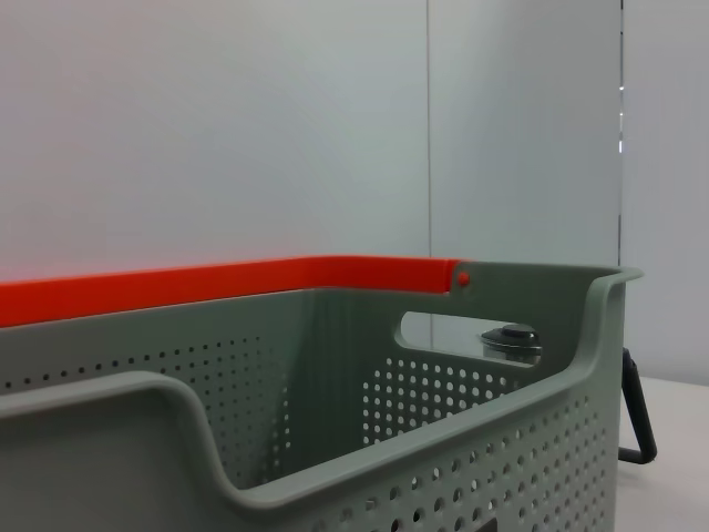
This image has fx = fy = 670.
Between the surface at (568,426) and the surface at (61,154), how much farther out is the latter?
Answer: 10.5cm
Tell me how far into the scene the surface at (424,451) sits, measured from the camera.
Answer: 20.8cm
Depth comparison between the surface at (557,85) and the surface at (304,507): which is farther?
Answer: the surface at (557,85)
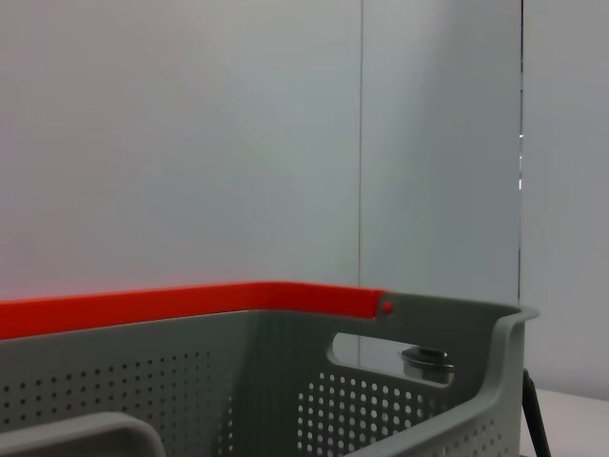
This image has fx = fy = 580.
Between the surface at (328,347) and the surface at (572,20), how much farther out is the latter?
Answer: 38.8cm
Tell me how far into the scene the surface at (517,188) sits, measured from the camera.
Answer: 92.4cm
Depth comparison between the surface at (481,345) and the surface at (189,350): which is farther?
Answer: the surface at (189,350)
